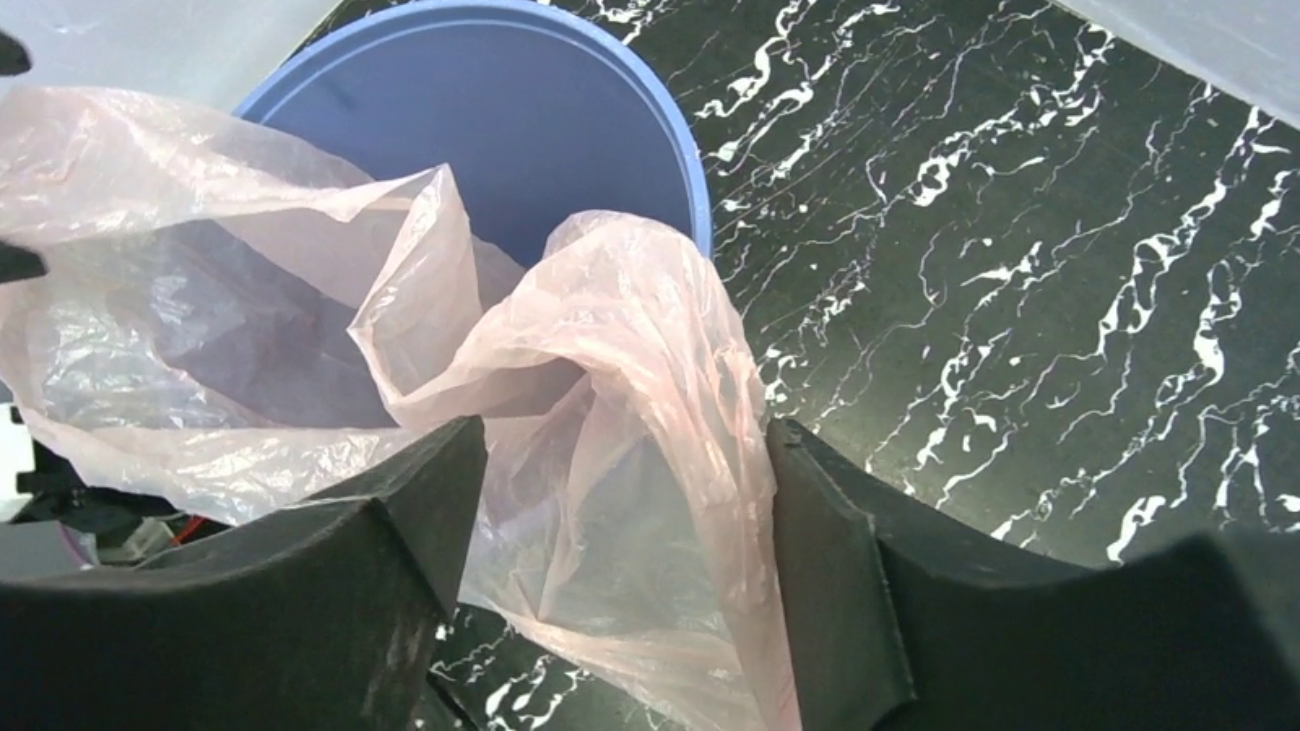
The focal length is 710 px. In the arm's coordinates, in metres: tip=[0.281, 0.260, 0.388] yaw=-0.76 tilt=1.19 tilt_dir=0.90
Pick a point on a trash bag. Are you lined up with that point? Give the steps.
Trash bag: pixel (273, 315)
Spot straight below the gripper: (750, 529)
Gap right in the image ~ -0.204 m
Gap up in the image ~ 0.089 m
Image right, in the arm's axes = (cos(yaw), sin(yaw)) = (cos(-0.76), sin(-0.76)) = (0.725, -0.689)
Image up, in the arm's axes = (-sin(yaw), cos(yaw)) = (0.689, 0.725)
Move = gap right * image right + gap up * image up = -0.204 * (0.725, -0.689) + 0.089 * (0.689, 0.725) = (-0.087, 0.205) m
Goal = tip + move = (0.281, 0.260) + (-0.087, 0.205) = (0.194, 0.465) m
Length of the move = sqrt((-0.087)**2 + 0.205**2) = 0.223 m
Lined up (within 0.02 m)? 0.223 >= 0.02, so no
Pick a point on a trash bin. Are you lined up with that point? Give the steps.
Trash bin: pixel (475, 82)
Spot straight below the gripper: (750, 529)
Gap right in the image ~ -0.108 m
Gap up in the image ~ 0.204 m
Image right, in the arm's axes = (cos(yaw), sin(yaw)) = (cos(-0.76), sin(-0.76)) = (0.725, -0.689)
Image up, in the arm's axes = (-sin(yaw), cos(yaw)) = (0.689, 0.725)
Move = gap right * image right + gap up * image up = -0.108 * (0.725, -0.689) + 0.204 * (0.689, 0.725) = (0.062, 0.222) m
Goal = tip + move = (0.281, 0.260) + (0.062, 0.222) = (0.343, 0.482) m
Length of the move = sqrt(0.062**2 + 0.222**2) = 0.230 m
Lined up (within 0.02 m)? 0.230 >= 0.02, so no
